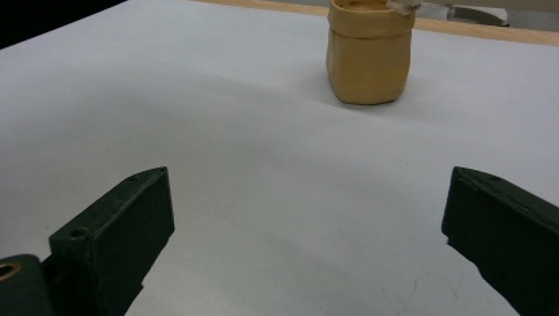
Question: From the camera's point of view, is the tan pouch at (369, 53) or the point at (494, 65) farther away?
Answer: the point at (494, 65)

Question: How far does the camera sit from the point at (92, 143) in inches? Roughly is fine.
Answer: 10 inches

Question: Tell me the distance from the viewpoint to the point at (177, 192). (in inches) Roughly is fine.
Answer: 8 inches

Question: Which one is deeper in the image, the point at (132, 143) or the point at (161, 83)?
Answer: the point at (161, 83)

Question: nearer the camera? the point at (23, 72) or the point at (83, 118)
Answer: the point at (83, 118)

